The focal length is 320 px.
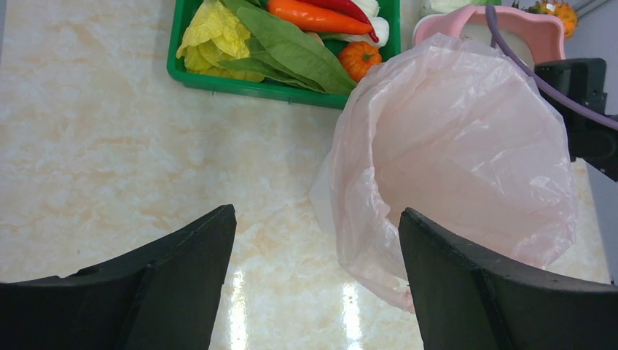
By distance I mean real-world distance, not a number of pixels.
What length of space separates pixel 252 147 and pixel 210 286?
0.407 meters

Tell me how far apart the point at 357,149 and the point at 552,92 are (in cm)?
29.4

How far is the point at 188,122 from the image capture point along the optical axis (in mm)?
490

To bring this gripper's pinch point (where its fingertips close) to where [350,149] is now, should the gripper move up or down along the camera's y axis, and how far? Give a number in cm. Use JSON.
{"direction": "up", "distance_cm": 4.1}

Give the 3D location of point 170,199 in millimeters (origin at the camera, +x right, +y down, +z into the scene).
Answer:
(-212, 36, 464)

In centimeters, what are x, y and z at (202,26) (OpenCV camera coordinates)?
(-15.0, -20.1, 42.3)

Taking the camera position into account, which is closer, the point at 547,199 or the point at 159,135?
the point at 547,199

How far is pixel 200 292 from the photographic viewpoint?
0.106 m

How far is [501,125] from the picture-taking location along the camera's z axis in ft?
1.066

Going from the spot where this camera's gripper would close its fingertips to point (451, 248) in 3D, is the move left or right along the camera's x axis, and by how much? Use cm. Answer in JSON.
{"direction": "right", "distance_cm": 4.1}

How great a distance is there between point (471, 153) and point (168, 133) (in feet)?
1.376

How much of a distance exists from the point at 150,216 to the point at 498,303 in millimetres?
475

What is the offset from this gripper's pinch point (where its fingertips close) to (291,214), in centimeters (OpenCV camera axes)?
(-3.7, 4.5, 36.0)

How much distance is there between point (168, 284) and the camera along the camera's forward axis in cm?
8.4

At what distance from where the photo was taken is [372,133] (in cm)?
25.8

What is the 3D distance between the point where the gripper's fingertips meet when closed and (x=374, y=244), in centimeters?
12.3

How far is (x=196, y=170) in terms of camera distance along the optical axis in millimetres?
480

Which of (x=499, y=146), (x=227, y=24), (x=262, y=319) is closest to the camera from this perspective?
(x=499, y=146)

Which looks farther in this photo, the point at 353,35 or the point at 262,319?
the point at 353,35

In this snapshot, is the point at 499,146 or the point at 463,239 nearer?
the point at 463,239

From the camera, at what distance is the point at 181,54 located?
1.434ft

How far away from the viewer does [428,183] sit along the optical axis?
1.264ft

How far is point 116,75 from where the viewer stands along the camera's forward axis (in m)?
0.473

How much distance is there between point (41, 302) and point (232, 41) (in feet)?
1.456

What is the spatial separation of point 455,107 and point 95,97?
0.491 metres

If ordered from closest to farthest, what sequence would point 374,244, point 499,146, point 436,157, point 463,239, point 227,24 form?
1. point 463,239
2. point 374,244
3. point 499,146
4. point 436,157
5. point 227,24

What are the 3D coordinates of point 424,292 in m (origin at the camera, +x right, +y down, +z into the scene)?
(0.040, 0.043, 0.114)
